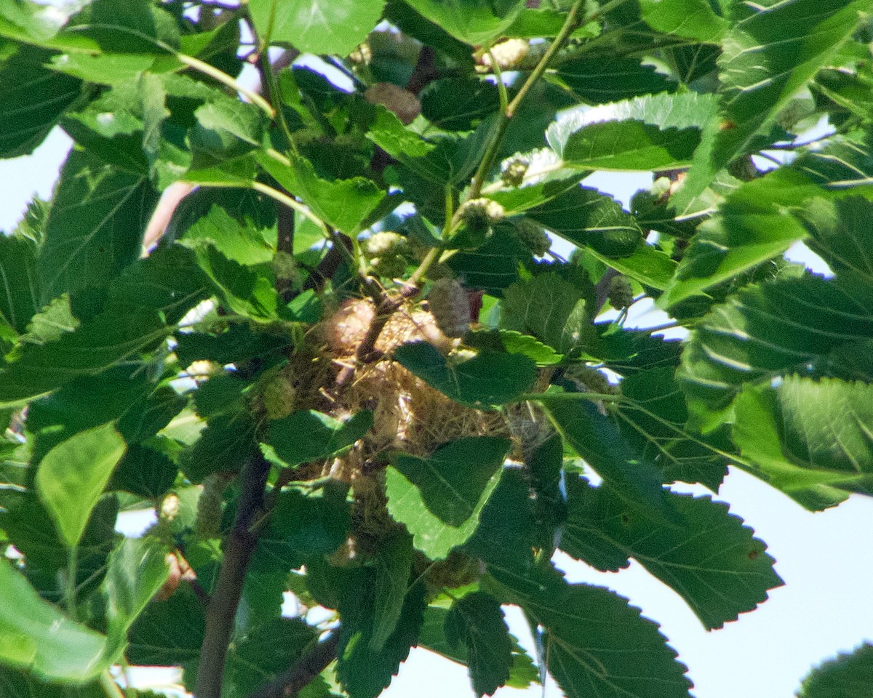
[request] In three-dimensional space, how far apart are the green leaf near 676,549 and the unripe mulberry fruit near 210,506 (inches)?
[reply] Around 7.5 inches
[request] The unripe mulberry fruit near 210,506 — depth (inches)?
[reply] Around 26.2 inches
[request] What distance separates the brown branch near 375,331 from the green stem near 567,396 (inches)?
[reply] Around 3.2 inches
